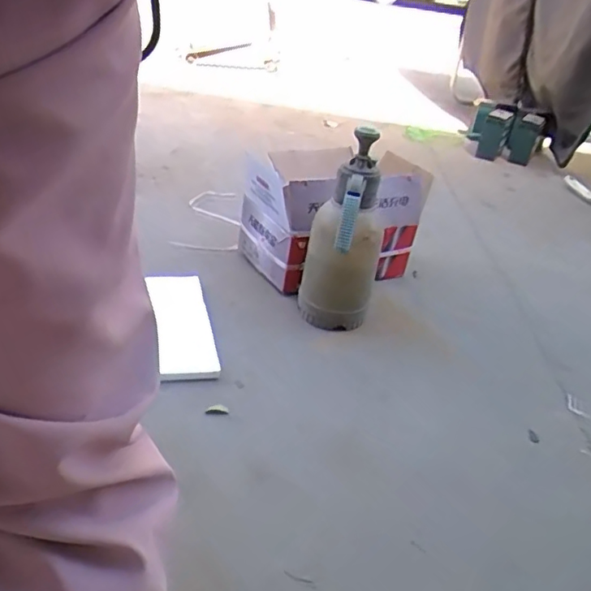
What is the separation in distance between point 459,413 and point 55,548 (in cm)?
69.4

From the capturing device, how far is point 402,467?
2.466ft

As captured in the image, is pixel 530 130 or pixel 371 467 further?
pixel 530 130

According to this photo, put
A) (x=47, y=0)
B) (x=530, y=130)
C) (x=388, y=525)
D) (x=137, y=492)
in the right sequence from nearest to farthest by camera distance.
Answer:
(x=47, y=0), (x=137, y=492), (x=388, y=525), (x=530, y=130)

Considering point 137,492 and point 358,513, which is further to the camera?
point 358,513

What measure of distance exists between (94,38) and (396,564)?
616 mm

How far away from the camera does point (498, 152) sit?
2.449 m

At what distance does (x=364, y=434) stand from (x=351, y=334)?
0.272 m

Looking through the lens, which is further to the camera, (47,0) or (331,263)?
(331,263)

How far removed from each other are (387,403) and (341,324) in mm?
211

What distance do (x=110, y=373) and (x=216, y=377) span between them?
2.013 feet

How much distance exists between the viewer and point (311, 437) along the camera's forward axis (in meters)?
0.794

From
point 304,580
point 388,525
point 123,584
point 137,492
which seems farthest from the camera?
point 388,525

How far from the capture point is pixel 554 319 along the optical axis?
131.8 centimetres

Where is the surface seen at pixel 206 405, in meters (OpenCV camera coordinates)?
(-0.126, 0.155, 0.812)

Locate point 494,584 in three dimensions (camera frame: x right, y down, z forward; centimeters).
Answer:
(21.7, 31.6, 62.7)

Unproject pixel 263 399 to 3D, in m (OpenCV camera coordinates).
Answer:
(-0.048, 0.155, 0.852)

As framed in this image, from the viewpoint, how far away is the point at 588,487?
2.503ft

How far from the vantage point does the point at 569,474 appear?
0.777 meters

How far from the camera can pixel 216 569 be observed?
58.2 centimetres

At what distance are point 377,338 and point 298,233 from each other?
0.239 meters

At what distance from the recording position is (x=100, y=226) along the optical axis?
0.758 ft

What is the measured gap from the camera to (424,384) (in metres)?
0.911
